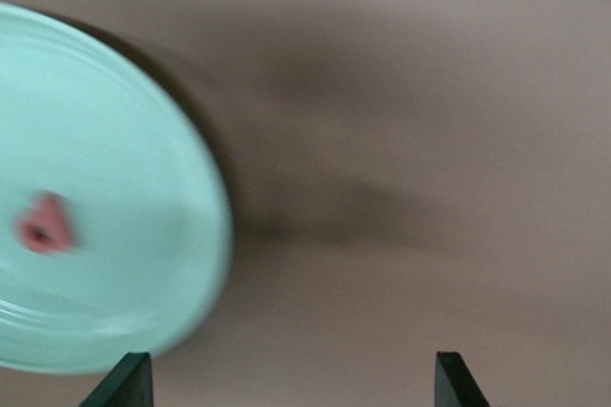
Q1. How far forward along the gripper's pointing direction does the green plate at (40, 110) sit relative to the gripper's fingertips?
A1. 2.8 in along the approach axis.

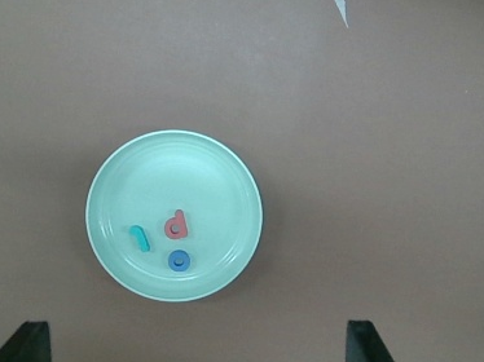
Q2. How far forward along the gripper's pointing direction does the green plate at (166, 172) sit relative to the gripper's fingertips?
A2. 16.4 in along the approach axis.

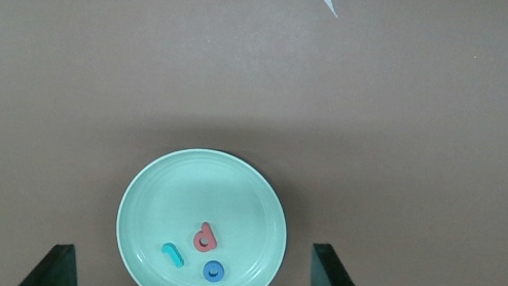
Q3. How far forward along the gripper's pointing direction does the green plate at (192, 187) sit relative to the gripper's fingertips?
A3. 12.2 in along the approach axis.

